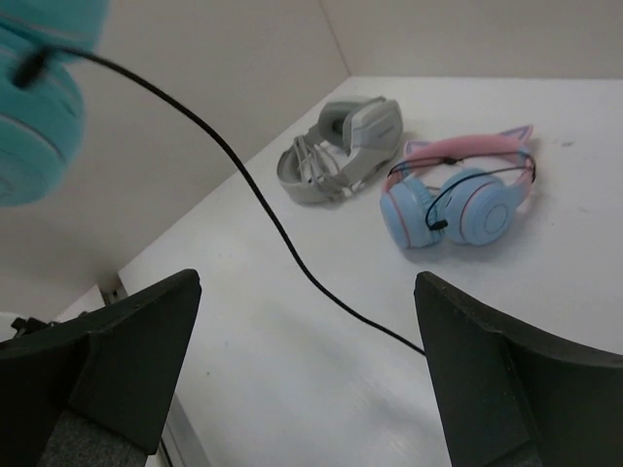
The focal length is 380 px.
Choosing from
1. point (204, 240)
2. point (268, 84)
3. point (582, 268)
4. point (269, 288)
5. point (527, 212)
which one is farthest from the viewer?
point (268, 84)

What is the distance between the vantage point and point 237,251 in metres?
0.625

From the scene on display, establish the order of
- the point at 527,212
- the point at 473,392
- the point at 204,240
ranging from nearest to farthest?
the point at 473,392, the point at 527,212, the point at 204,240

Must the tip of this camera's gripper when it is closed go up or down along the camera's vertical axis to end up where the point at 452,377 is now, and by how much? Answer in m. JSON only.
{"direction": "down", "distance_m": 0.022}

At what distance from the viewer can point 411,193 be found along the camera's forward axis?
0.419 meters

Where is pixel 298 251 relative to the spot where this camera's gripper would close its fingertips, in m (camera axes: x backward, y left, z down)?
(-0.407, 0.026, 0.011)

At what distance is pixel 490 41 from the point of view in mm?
607

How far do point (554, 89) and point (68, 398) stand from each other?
668 mm

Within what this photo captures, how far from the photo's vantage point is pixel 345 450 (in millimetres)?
334

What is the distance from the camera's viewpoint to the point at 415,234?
0.417m

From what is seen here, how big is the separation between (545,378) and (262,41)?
2.792ft

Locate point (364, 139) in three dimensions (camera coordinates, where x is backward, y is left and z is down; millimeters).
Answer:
(-559, -65, -133)

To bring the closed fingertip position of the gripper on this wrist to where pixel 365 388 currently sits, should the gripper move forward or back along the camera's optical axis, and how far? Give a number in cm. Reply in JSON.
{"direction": "forward", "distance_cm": 21.7}

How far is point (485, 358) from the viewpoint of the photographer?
85mm

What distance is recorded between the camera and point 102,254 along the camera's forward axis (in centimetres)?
73.2

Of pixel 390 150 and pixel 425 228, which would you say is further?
pixel 390 150

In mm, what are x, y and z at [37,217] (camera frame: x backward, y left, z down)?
(-653, 488, -23)

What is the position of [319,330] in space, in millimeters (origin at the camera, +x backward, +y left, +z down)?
(-439, 0, 114)

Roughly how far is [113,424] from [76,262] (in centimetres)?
74.4

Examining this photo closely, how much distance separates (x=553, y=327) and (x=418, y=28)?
22.78 inches

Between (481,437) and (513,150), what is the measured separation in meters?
0.453

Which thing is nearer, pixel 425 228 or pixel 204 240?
pixel 425 228

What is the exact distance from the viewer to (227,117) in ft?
2.602

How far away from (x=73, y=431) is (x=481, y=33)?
2.332 feet

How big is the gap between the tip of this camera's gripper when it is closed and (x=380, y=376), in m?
0.259

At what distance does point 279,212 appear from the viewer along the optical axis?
648 mm

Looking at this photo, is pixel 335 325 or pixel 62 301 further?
pixel 62 301
